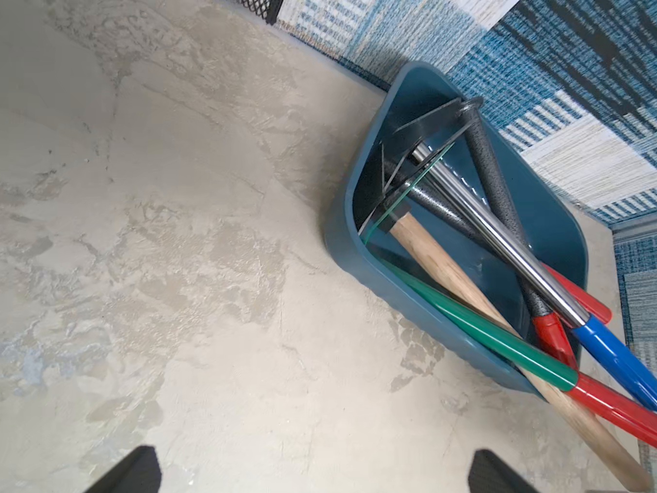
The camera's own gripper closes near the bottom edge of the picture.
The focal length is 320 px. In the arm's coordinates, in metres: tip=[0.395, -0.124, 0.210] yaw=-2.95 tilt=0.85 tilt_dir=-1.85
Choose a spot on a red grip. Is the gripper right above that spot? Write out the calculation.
Red grip: pixel (633, 416)
Going straight down, the gripper lands at: (208, 407)
Offset right in the picture ≈ 0.350 m
Offset up in the picture ≈ -0.013 m
Picture right, in the arm's axes = (cos(yaw), sin(yaw)) = (cos(-2.95), sin(-2.95)) = (-0.982, -0.190)
Picture up, in the arm's axes = (-sin(yaw), cos(yaw)) = (0.190, -0.982)
Move = offset right · picture right + offset up · picture up = 0.350 · (-0.982, -0.190) + (-0.013) · (0.190, -0.982) = (-0.346, -0.054) m
New position = tip + move = (0.395, -0.124) + (-0.346, -0.054) = (0.049, -0.178) m
Distance to move = √((-0.346)² + (-0.054)²) = 0.350 m
Lined up (within 0.02 m)? 0.350 ≥ 0.02, so no
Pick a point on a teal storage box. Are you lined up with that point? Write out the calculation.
Teal storage box: pixel (340, 235)
Going straight down, the gripper lands at: (208, 407)
Offset right in the picture ≈ 0.093 m
Offset up in the picture ≈ 0.137 m
Picture right, in the arm's axes = (cos(yaw), sin(yaw)) = (cos(-2.95), sin(-2.95)) = (-0.982, -0.190)
Picture up, in the arm's axes = (-sin(yaw), cos(yaw)) = (0.190, -0.982)
Move = offset right · picture right + offset up · picture up = 0.093 · (-0.982, -0.190) + 0.137 · (0.190, -0.982) = (-0.065, -0.152) m
New position = tip + move = (0.395, -0.124) + (-0.065, -0.152) = (0.330, -0.276) m
Distance to move = √((-0.065)² + (-0.152)²) = 0.165 m
Lined up (within 0.02 m)? 0.165 ≥ 0.02, so no
